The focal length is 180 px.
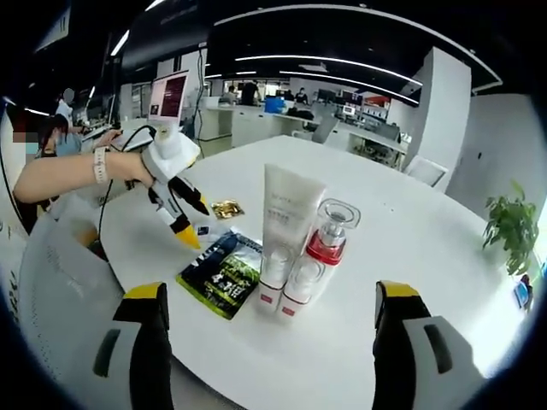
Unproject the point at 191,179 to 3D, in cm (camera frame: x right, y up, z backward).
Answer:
(-24.9, 8.1, -52.3)

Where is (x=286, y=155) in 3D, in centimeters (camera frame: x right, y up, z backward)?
(7.1, 23.0, -79.5)

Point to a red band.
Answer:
[328,252]

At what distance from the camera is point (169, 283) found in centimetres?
23.6

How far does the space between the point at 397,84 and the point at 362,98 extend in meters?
1.453

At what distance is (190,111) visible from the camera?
3.340 m

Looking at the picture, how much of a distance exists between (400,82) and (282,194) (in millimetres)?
6086

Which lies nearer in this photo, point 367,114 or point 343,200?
point 343,200

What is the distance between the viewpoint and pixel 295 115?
7.901 ft

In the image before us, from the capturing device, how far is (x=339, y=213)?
0.150 meters

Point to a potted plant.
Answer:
(510, 223)

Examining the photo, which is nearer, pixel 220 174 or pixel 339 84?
pixel 220 174

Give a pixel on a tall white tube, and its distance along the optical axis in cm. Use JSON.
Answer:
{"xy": [283, 236], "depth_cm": 18.1}

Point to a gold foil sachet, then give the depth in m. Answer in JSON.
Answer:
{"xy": [226, 207], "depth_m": 0.420}

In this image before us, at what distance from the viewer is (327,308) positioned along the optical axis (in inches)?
9.04

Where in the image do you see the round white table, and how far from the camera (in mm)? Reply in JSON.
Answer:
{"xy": [401, 248], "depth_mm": 345}

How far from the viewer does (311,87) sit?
4432 millimetres

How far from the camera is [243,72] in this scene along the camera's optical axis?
450.1cm

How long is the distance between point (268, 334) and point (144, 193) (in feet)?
1.587

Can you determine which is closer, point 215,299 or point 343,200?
point 215,299

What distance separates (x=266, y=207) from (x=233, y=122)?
309.7 cm

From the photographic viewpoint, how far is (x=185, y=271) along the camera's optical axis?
0.260m
